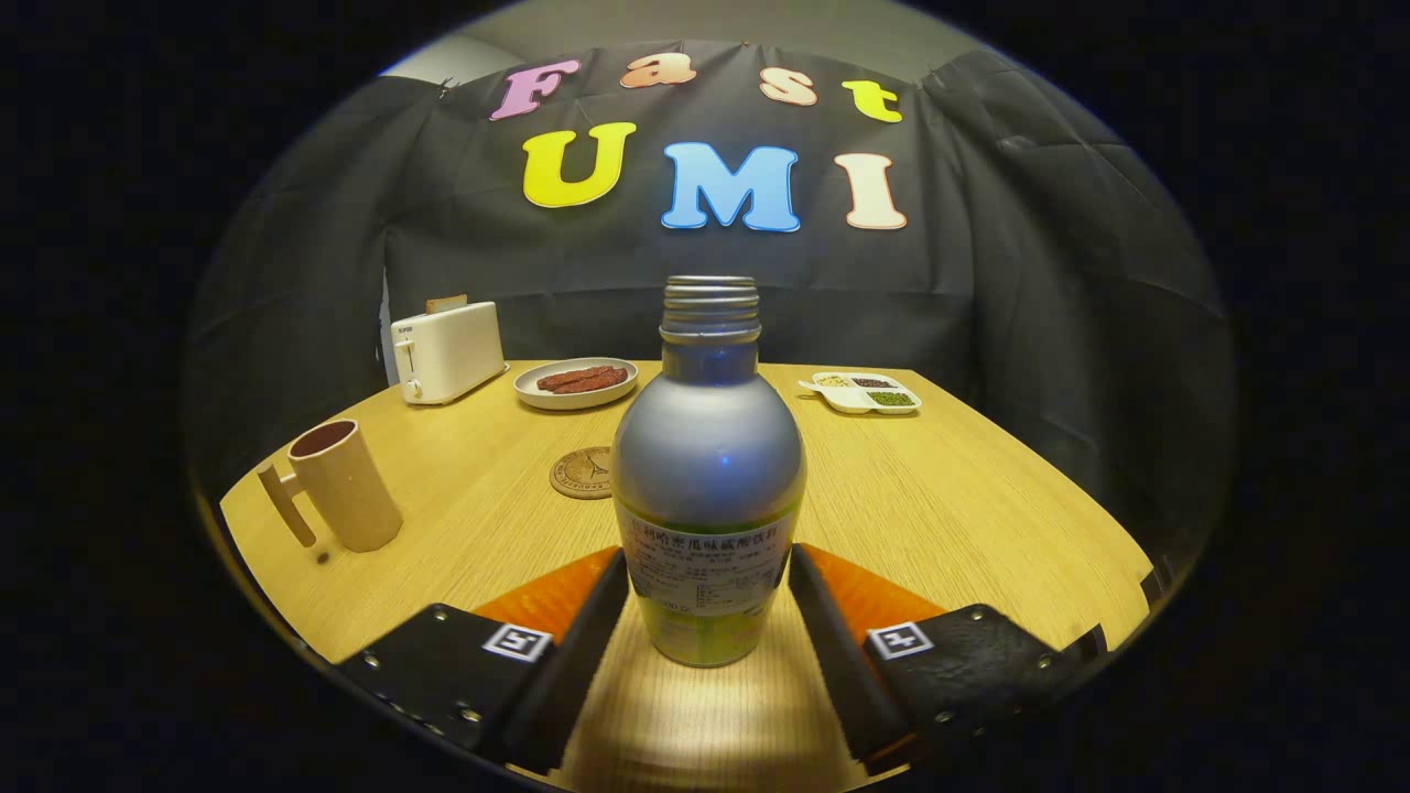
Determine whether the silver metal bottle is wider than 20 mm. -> yes
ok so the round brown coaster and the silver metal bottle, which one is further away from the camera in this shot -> round brown coaster
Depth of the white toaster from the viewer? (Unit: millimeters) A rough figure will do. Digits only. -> 455
